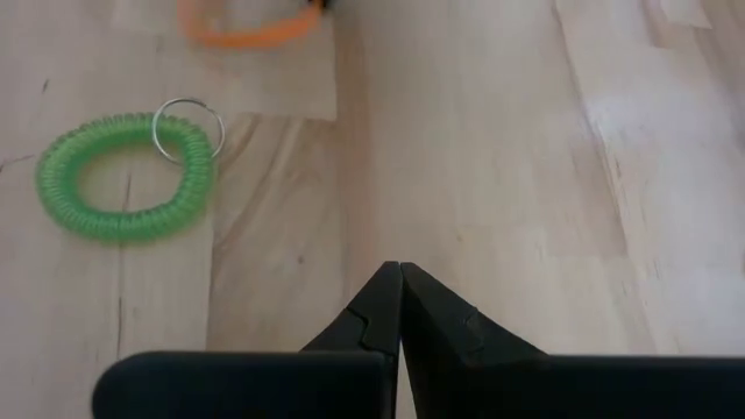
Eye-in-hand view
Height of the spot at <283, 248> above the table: 0.0 centimetres
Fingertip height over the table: 3.6 centimetres
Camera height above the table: 13.9 centimetres
